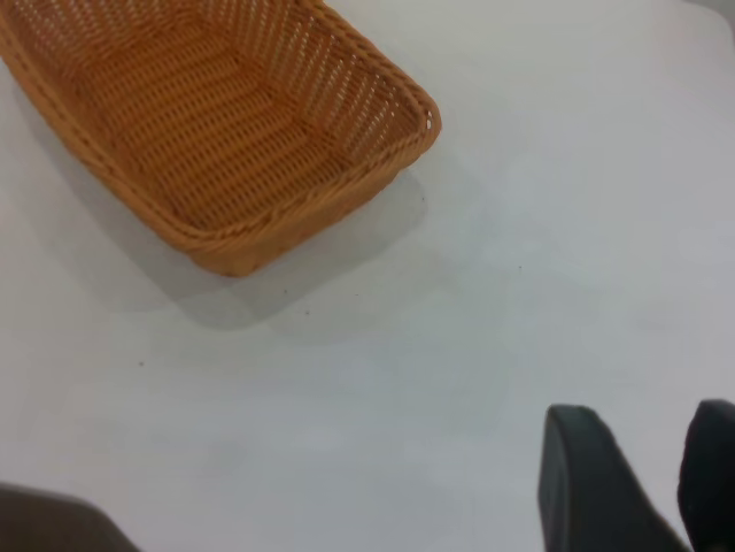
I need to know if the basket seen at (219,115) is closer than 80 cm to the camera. Yes
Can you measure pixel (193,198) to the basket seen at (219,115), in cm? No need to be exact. 8
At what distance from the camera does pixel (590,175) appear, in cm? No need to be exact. 56
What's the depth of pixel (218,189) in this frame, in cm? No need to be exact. 51
